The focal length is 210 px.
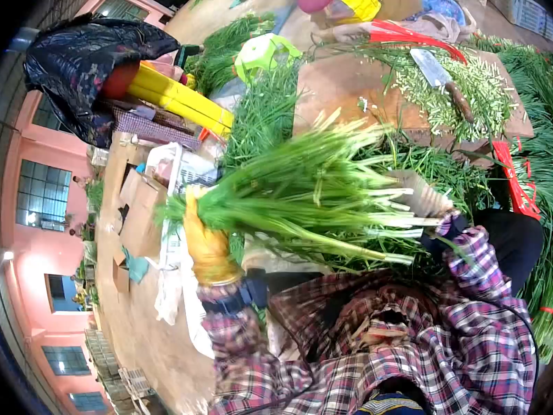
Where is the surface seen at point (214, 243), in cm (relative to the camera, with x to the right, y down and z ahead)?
(-8.4, 4.7, 27.4)

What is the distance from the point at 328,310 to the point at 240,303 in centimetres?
19.1

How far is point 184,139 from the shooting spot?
872 mm

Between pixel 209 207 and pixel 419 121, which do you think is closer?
pixel 209 207

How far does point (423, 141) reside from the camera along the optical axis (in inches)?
17.77

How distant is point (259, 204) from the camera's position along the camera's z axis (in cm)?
26.0

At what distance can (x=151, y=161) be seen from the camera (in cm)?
113.1

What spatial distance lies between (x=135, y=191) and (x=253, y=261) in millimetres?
846

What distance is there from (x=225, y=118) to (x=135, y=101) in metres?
0.516

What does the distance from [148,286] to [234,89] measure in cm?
181.2

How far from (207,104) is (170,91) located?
0.210 meters

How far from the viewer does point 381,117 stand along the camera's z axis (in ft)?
1.513

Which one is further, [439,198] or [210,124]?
[210,124]

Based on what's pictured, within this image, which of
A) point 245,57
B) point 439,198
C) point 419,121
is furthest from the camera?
point 245,57

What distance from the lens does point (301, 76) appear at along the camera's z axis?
2.117ft

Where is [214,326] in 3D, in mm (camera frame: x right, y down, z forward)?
(-95, 177, 272)

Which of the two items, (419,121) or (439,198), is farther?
(419,121)

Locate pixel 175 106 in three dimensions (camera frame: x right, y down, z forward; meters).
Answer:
(-0.482, -0.473, 0.845)

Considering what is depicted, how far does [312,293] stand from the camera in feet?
1.364

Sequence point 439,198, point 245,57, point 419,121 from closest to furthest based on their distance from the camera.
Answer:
1. point 439,198
2. point 419,121
3. point 245,57

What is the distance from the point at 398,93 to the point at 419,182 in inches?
13.42

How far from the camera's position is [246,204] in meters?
0.263

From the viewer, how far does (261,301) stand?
319 mm
